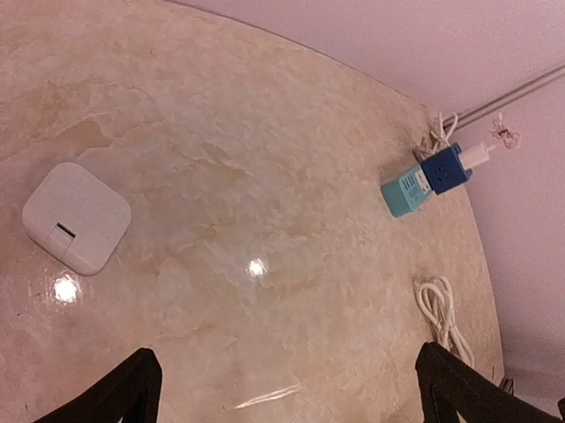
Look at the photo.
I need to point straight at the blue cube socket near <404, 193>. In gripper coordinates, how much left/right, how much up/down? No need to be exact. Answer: right 16 cm and down 6 cm
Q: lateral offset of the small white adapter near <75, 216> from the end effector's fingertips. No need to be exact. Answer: left 13 cm
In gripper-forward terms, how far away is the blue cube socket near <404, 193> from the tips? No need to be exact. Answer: 30 cm
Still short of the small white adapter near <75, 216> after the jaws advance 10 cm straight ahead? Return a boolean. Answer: false
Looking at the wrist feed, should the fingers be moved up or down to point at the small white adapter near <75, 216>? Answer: up
